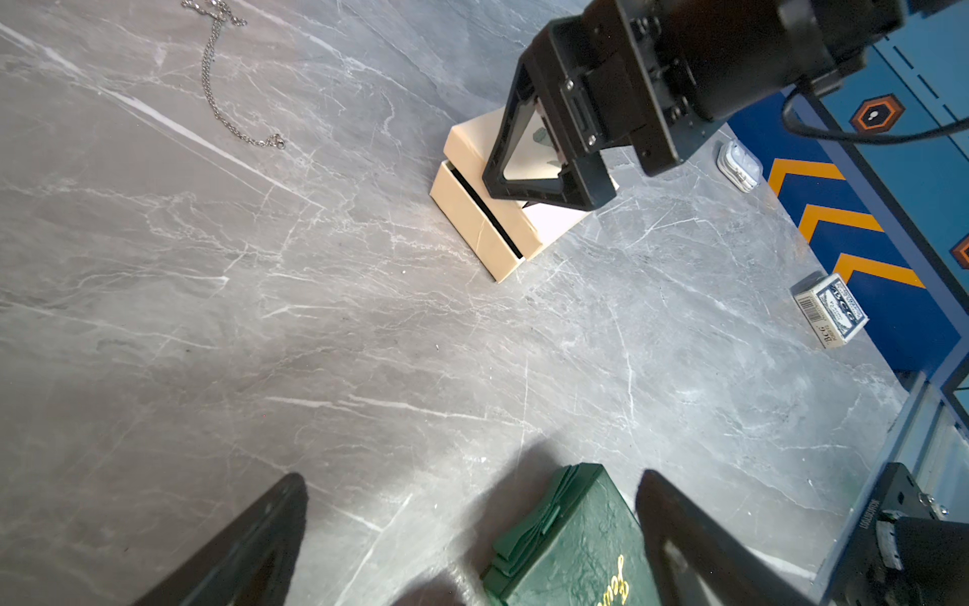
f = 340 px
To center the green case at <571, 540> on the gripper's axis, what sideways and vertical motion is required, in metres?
0.050 m right, then 0.094 m down
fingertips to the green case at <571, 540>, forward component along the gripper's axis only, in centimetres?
Approximately 4.0 cm
